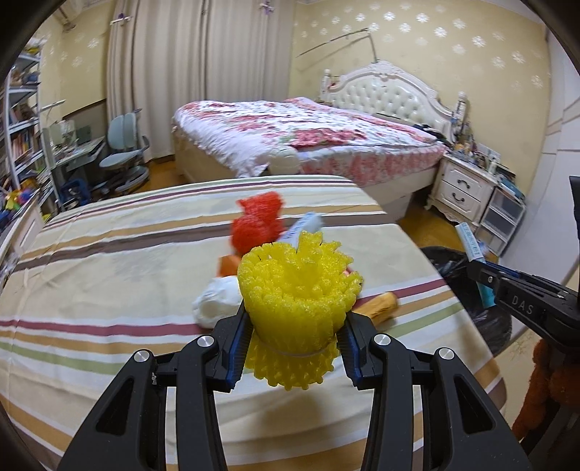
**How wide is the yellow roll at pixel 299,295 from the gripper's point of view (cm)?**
Roughly 4.3 centimeters.

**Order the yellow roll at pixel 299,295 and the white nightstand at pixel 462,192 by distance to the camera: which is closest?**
The yellow roll.

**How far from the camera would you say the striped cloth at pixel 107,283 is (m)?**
Roughly 0.192 meters.

